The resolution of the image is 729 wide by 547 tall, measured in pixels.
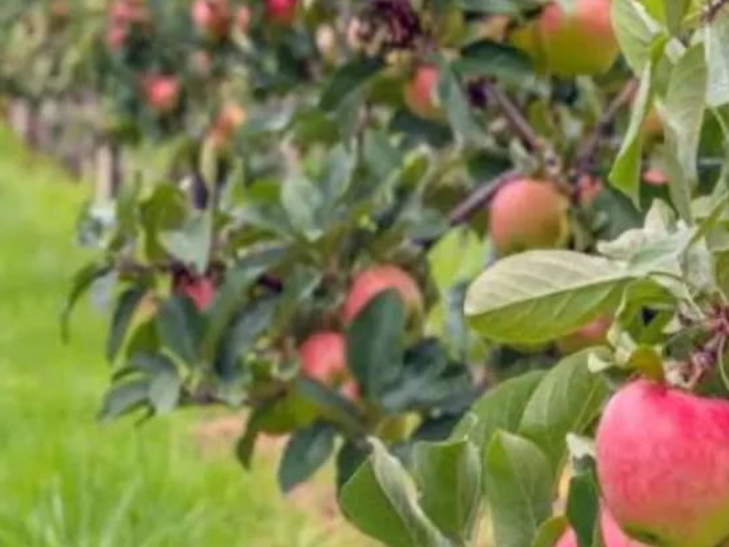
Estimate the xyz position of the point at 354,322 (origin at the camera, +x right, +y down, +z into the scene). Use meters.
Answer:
(-0.01, 0.04, 1.36)

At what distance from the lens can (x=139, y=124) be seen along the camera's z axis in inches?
172

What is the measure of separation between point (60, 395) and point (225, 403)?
6.31 ft

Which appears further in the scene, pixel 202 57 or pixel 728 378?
pixel 202 57

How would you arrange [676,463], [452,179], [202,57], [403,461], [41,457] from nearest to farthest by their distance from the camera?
[676,463] < [403,461] < [452,179] < [41,457] < [202,57]

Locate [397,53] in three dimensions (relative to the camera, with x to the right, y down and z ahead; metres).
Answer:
(0.03, -0.21, 1.55)

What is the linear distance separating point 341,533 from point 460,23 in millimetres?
1328

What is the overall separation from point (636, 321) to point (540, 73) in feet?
2.96

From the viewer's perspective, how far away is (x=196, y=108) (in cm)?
421

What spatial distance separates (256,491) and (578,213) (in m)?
1.37

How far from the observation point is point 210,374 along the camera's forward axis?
144cm

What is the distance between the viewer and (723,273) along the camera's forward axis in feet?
2.21

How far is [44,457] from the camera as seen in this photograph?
2.49 metres

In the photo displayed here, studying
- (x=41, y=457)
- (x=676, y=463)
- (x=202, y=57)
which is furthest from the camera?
(x=202, y=57)

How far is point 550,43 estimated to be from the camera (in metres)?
1.49

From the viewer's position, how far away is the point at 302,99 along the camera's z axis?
8.74 ft

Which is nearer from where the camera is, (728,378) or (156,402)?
(728,378)

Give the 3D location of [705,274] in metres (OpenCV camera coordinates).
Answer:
(0.14, 0.00, 0.67)

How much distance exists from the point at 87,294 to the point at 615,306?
13.1 ft

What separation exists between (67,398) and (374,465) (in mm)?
2522

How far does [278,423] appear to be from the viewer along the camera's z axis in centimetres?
146

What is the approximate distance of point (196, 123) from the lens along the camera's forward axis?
4.17 metres
